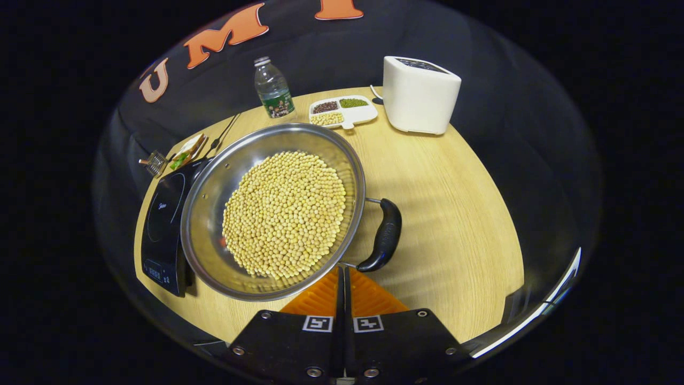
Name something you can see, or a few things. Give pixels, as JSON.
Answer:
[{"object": "pot", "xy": [206, 203]}, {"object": "induction cooktop", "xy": [163, 214]}, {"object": "table", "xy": [454, 214]}]

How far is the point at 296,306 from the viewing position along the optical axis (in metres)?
0.08

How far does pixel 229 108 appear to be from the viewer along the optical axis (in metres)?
0.49

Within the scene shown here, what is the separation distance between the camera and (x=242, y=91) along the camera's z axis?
0.44m
